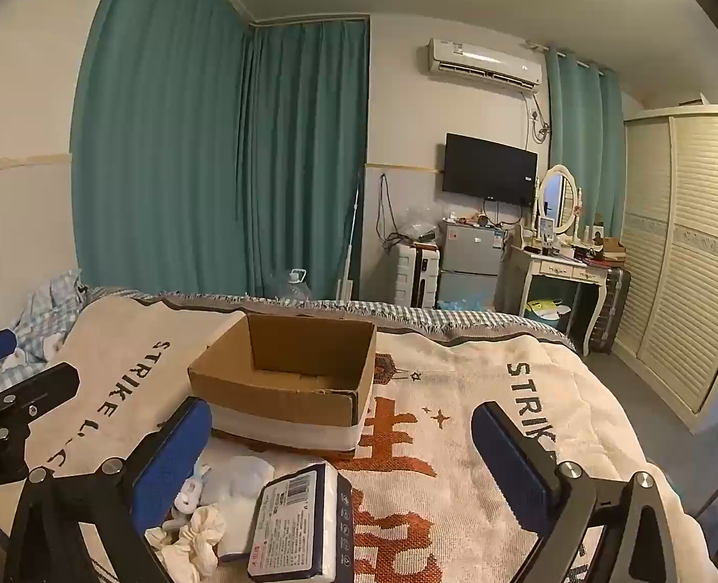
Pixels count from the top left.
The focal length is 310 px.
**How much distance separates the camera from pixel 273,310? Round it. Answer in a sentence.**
Seen from the camera, pixel 273,310 lies at a depth of 72 centimeters.

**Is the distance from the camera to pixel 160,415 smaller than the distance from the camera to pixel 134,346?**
yes

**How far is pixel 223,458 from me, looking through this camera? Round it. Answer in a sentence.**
Seen from the camera, pixel 223,458 lies at a depth of 34 centimeters.

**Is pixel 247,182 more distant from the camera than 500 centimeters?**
no

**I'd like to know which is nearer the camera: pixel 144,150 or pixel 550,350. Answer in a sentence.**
In the comparison between pixel 144,150 and pixel 550,350, the closer to the camera is pixel 550,350.

